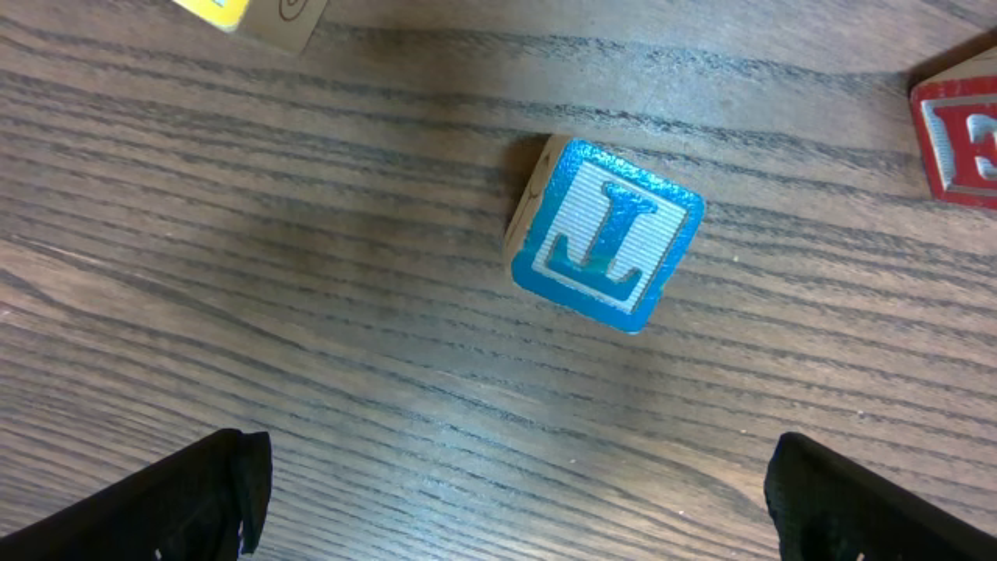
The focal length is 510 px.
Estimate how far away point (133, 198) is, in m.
0.12
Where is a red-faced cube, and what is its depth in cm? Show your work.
Position in the image: (958, 141)
Edges: (953, 67), (953, 201)
Size in pixels = 201 - 67 = 134 px
Real size ≈ 3.0 cm
Distance = focal length × real size / size in pixels = 510 × 3.0 / 134 = 11.4 cm
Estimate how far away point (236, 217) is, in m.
0.12
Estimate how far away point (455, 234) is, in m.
0.12
